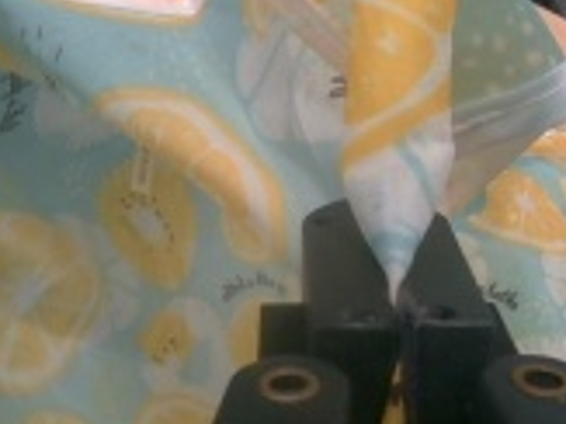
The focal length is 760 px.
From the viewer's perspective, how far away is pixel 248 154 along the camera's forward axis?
15.5cm

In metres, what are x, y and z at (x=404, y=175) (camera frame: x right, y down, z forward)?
(0.016, -0.005, 0.100)

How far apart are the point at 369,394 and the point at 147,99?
0.330ft

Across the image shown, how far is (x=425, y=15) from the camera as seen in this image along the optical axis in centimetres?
11.5

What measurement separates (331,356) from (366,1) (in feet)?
0.206

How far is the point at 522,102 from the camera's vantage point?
0.428 feet

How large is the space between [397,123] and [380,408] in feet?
0.133

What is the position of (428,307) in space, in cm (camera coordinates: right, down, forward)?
(1.6, 1.0, 8.2)

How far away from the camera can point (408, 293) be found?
0.279ft

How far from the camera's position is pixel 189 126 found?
16.1cm

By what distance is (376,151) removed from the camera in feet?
0.334

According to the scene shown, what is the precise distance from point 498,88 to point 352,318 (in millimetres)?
64

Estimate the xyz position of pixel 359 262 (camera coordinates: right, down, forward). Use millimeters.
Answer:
(10, 6, 94)

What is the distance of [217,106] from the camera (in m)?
0.161

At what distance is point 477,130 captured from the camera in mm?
132

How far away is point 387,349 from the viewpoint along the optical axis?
0.268 feet
